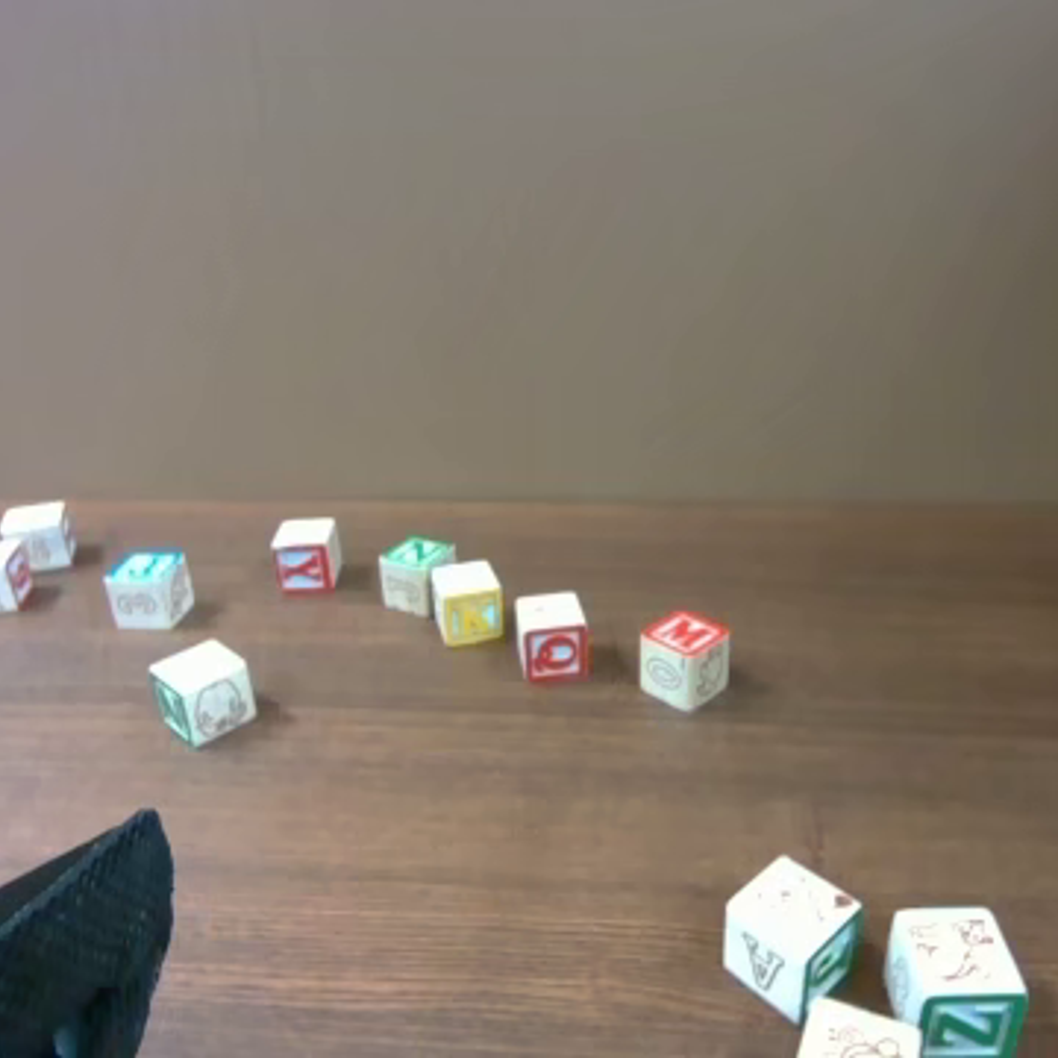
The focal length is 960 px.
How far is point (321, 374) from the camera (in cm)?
61.0
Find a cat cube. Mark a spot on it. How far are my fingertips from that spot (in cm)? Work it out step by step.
Where the fingertips would meet: pixel (629, 877), depth ≈ 9.5 cm
Cat cube: pixel (794, 915), depth ≈ 28.9 cm
Forward = object depth - fingertip depth = 28.9 - 9.5 = 19.4 cm
Right of the fingertips ≈ 5.0 cm
Down from the fingertips ≈ 8.3 cm
Straight-line distance = √(forward² + right² + down²) = √(19.4² + 5.0² + 8.3²) = 21.7 cm
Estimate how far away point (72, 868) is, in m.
0.080
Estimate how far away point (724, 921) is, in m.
0.324
